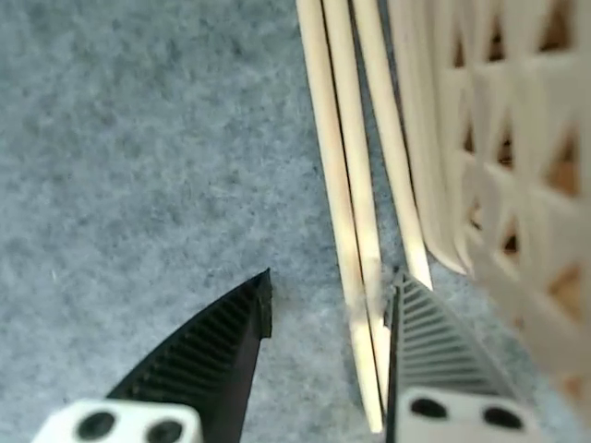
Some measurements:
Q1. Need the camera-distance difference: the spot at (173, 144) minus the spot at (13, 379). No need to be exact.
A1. About -3 cm.

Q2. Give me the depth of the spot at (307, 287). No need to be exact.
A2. About 12 cm.

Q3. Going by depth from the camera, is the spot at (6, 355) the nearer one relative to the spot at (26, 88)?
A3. Nope.

